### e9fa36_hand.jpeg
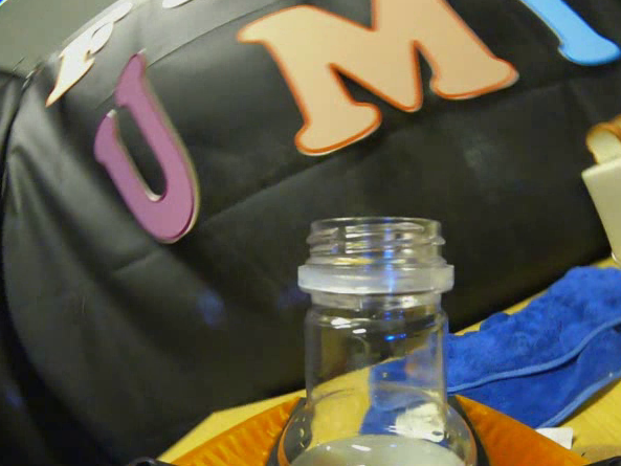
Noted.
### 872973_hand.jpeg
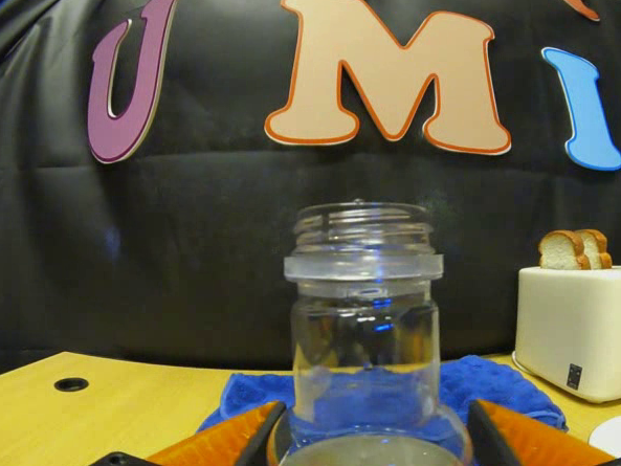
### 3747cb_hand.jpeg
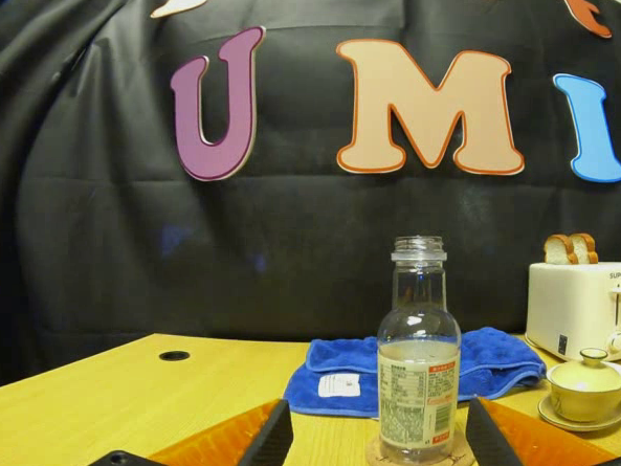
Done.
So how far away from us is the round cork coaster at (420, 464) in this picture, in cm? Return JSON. {"value_cm": 17.7}
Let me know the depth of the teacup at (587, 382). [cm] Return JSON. {"value_cm": 17.4}
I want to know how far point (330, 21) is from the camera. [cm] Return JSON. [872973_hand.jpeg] {"value_cm": 40.4}
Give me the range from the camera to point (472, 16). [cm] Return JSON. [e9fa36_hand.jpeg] {"value_cm": 40.3}
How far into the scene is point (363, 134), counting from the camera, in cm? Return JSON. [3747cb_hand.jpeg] {"value_cm": 55.0}
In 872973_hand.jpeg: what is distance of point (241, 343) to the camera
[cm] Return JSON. {"value_cm": 42.6}
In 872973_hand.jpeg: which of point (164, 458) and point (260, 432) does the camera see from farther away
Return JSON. {"value": "point (260, 432)"}
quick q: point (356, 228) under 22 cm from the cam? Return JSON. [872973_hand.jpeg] {"value": true}
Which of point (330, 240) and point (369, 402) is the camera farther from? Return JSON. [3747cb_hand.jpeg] {"value": "point (330, 240)"}
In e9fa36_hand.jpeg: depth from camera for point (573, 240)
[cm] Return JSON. {"value_cm": 37.7}
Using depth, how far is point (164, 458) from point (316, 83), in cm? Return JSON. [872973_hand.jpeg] {"value_cm": 44.5}
